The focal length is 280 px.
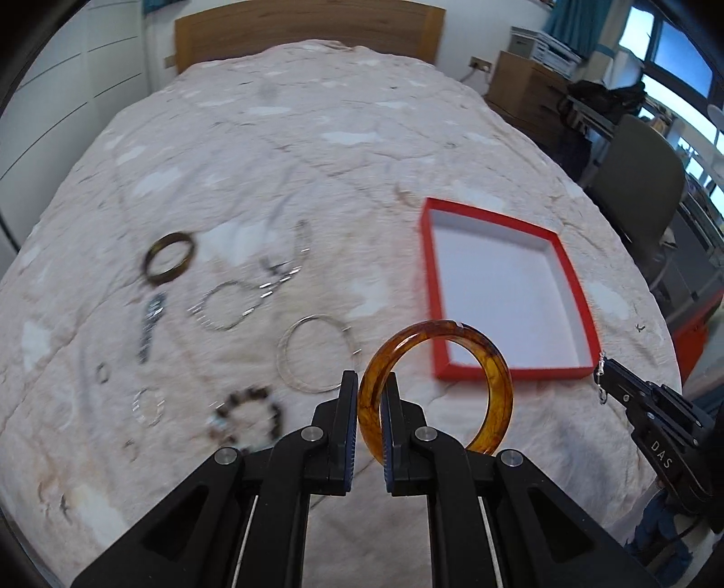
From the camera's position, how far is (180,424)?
185 millimetres

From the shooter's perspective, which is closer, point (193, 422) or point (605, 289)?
point (193, 422)

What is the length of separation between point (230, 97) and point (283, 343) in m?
0.84

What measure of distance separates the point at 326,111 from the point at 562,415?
72.7cm

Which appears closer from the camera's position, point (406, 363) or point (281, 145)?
point (406, 363)

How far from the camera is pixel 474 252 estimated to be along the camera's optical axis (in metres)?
0.32

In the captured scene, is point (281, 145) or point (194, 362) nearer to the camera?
point (194, 362)

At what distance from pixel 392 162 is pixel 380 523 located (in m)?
0.48

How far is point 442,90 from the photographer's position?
791 mm

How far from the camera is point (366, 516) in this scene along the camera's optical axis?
0.540 feet

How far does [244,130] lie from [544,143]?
1.78 meters

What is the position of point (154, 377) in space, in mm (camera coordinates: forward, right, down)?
(198, -199, 65)

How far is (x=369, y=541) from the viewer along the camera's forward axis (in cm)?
15.3

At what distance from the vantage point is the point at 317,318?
0.810 ft

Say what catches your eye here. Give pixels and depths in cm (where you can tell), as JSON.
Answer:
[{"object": "beaded bracelet", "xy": [248, 419]}, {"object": "bed", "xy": [317, 136], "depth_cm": 45.3}, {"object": "dark bangle", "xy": [170, 263]}, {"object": "amber bangle", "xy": [435, 386]}]

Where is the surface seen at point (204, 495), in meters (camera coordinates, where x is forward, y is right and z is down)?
(0.048, -0.040, 0.046)

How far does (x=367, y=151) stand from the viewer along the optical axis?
0.43 metres

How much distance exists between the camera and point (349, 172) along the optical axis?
1.257ft
